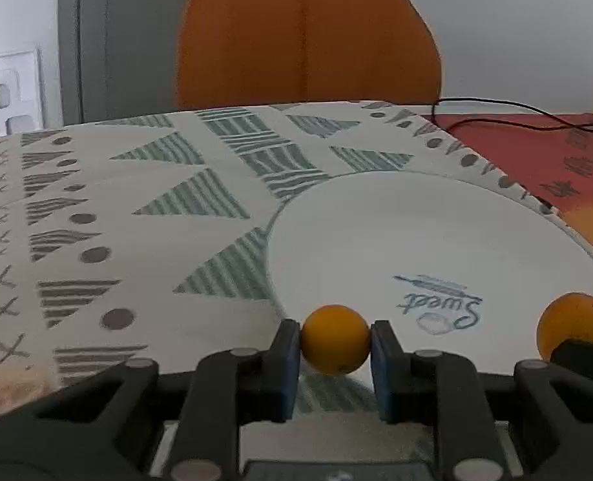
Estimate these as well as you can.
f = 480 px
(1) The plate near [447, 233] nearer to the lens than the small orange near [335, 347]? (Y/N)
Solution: N.
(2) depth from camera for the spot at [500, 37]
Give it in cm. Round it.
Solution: 91 cm.
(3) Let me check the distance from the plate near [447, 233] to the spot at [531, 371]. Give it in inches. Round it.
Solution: 9 in.
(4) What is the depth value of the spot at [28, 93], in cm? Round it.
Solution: 135 cm.
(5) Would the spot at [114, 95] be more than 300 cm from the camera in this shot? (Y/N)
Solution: N.
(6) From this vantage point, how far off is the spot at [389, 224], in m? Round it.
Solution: 0.31 m.
